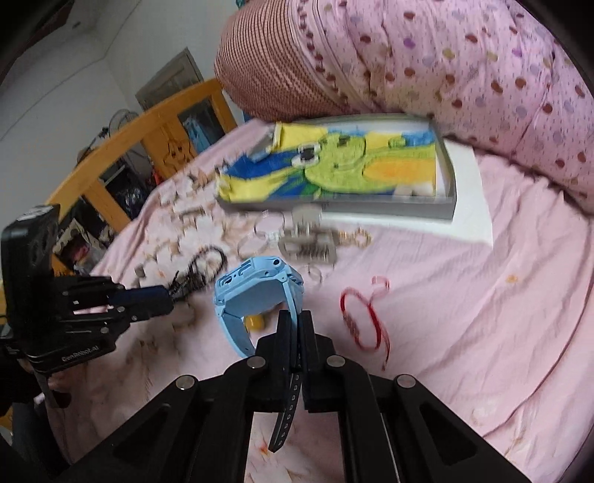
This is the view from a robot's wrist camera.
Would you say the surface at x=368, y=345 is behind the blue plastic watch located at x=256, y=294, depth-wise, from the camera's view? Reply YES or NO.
YES
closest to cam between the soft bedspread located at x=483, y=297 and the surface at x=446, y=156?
It's the soft bedspread located at x=483, y=297.
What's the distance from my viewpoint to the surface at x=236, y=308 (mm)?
About 142 mm from the camera.
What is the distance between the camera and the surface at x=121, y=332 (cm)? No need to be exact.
13 cm, roughly.
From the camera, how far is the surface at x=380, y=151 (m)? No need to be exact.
It's 0.34 m away.
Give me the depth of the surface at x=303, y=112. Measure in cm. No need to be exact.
Somewhere near 47 cm.
